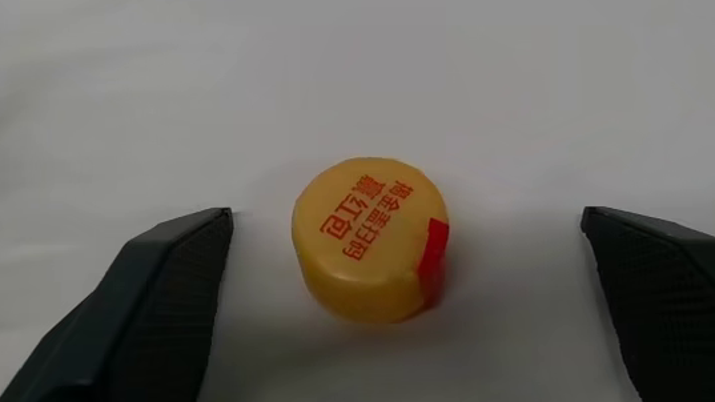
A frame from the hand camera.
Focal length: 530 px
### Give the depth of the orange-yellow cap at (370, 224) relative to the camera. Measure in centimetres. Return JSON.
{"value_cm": 9.2}

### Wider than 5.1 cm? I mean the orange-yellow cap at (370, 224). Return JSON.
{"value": false}

